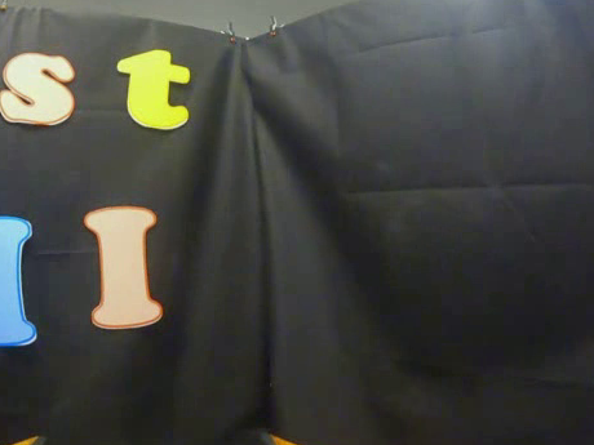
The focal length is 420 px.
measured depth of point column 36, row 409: 57 centimetres
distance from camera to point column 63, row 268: 66 centimetres
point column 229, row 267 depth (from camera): 82 centimetres
